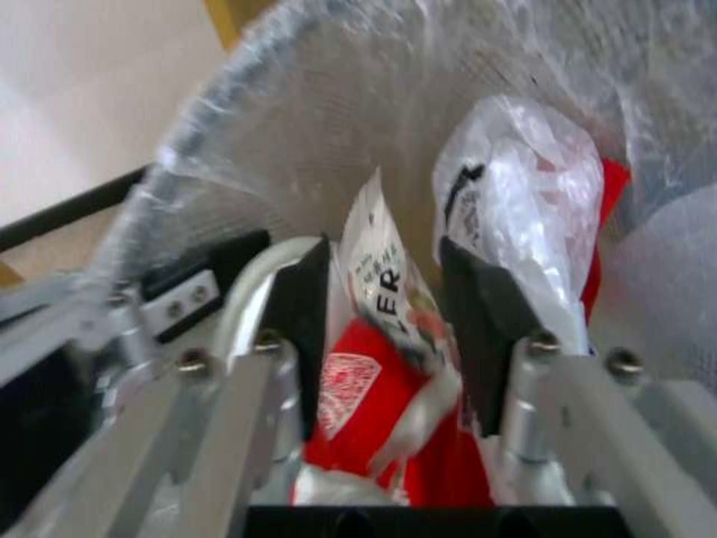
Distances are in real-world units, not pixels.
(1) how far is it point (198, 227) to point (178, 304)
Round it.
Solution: ~1 inch
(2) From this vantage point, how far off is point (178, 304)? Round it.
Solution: ~6 inches
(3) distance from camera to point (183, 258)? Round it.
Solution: ~6 inches
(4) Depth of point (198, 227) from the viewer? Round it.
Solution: ~6 inches
